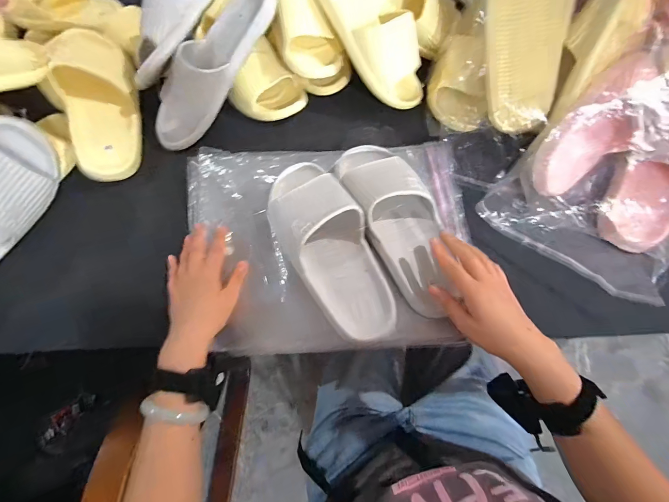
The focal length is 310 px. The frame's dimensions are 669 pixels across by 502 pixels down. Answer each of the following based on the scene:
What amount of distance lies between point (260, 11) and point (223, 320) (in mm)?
446

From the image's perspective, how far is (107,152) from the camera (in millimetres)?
476

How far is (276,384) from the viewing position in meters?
1.098

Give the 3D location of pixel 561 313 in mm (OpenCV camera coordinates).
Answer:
(317, 87, 435)

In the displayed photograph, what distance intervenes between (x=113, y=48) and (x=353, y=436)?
75.4 cm

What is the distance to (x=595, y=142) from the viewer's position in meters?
0.429

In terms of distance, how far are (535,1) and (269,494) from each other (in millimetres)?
1343

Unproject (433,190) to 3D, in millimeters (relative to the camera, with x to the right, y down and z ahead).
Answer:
(150, -91, 474)

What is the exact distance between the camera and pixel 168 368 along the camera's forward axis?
0.345 m

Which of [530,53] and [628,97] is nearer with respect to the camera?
[628,97]

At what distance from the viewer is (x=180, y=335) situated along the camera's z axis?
1.193 feet

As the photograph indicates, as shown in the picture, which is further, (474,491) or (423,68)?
(423,68)

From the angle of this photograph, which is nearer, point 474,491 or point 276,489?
point 474,491

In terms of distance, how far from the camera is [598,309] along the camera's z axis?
0.415 metres

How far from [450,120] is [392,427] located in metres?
0.504

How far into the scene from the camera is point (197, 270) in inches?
16.07

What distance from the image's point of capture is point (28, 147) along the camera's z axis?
1.440 feet

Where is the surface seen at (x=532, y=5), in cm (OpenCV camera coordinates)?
(26.3, -32.5, 41.2)

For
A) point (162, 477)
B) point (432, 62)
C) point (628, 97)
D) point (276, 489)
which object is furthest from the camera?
point (276, 489)

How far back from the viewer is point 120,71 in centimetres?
50.8

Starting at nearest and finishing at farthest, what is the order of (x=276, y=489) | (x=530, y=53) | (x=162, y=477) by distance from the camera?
(x=162, y=477) < (x=530, y=53) < (x=276, y=489)

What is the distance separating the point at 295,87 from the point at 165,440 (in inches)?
20.58

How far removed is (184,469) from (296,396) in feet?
2.734
